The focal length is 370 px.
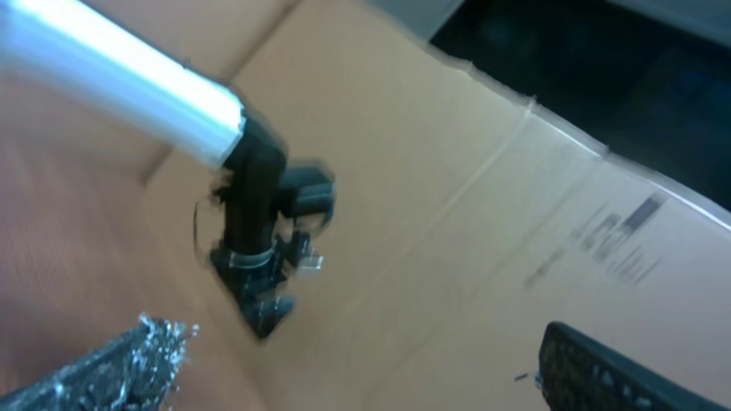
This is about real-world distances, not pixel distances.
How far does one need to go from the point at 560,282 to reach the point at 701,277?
0.548 ft

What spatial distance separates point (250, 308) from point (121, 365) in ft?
1.297

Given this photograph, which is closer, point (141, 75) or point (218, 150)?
point (141, 75)

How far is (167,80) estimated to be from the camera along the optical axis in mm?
306

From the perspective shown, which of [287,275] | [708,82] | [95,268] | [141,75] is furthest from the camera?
[708,82]

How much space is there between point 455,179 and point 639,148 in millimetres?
1963

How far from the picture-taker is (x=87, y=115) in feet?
2.971

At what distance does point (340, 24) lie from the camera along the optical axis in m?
0.925

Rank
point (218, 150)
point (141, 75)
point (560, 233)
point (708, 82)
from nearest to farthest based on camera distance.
point (141, 75) → point (218, 150) → point (560, 233) → point (708, 82)

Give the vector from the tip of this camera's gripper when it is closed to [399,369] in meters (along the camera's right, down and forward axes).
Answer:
(0.064, 0.253, 0.547)

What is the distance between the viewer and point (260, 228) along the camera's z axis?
1.412 feet

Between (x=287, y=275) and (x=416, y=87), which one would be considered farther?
(x=416, y=87)

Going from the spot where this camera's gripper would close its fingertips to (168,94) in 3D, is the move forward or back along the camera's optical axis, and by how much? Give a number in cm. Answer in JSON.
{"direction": "forward", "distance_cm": 21.3}

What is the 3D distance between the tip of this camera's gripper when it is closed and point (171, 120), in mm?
298

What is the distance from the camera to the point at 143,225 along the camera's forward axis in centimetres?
92.0

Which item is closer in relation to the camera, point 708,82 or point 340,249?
point 340,249

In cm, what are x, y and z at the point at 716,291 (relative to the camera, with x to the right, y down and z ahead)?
(45.7, 11.3, 47.4)

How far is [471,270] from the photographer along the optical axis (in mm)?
633

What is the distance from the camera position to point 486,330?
0.599 metres

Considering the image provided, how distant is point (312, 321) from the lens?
73.0 cm

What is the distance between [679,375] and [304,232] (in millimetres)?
524

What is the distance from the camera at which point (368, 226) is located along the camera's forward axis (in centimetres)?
73.6

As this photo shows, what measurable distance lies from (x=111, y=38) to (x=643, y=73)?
2.681 m

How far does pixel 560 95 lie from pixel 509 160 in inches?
80.09

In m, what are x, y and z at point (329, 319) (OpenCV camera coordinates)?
(-0.063, 0.223, 0.717)

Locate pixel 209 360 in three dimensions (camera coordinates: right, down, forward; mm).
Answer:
(-299, 306, 721)

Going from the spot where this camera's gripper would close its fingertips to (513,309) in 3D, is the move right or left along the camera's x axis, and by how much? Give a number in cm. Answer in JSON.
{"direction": "right", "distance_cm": 24.1}
